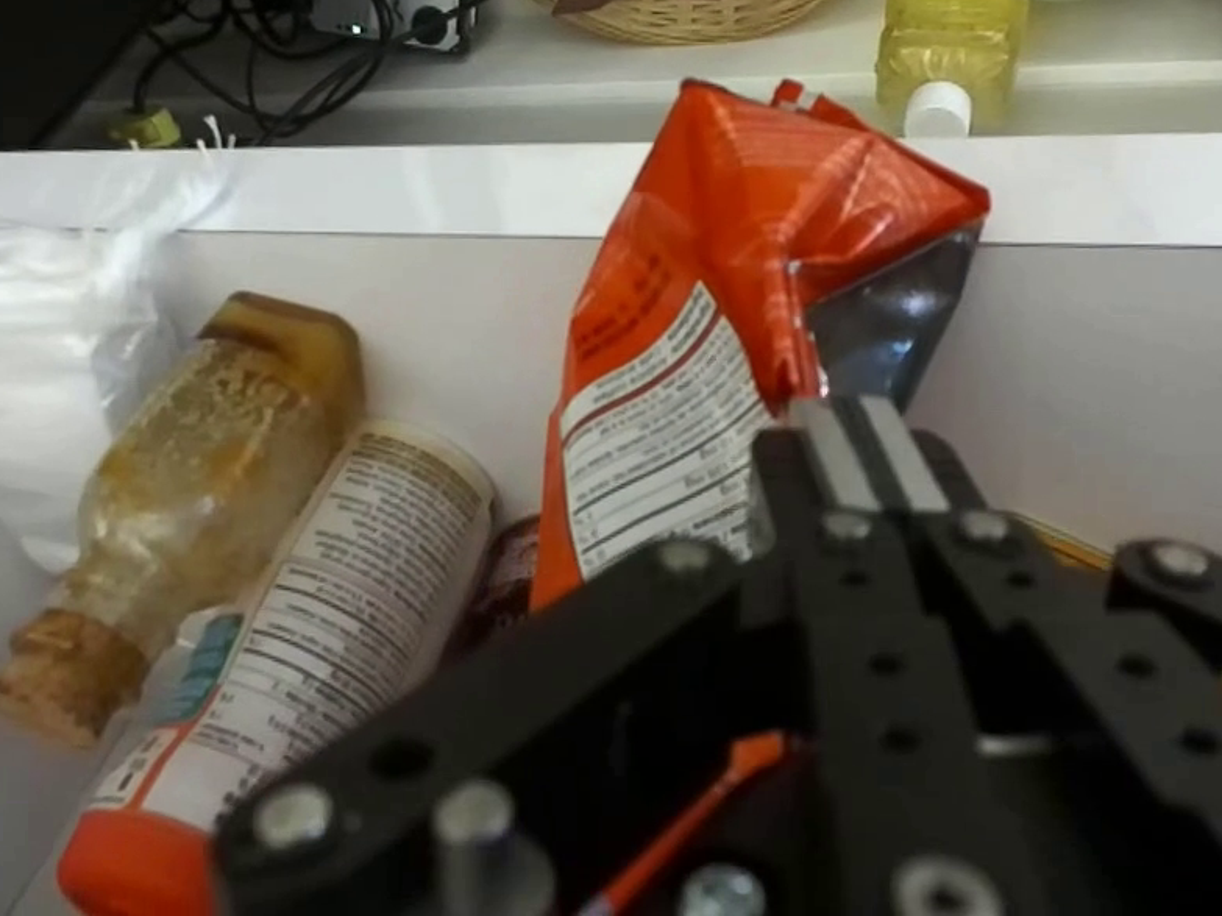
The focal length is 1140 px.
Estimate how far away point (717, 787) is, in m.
0.124
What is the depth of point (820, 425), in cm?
15.8
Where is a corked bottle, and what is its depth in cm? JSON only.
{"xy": [214, 465], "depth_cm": 27.7}
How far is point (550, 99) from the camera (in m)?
0.709
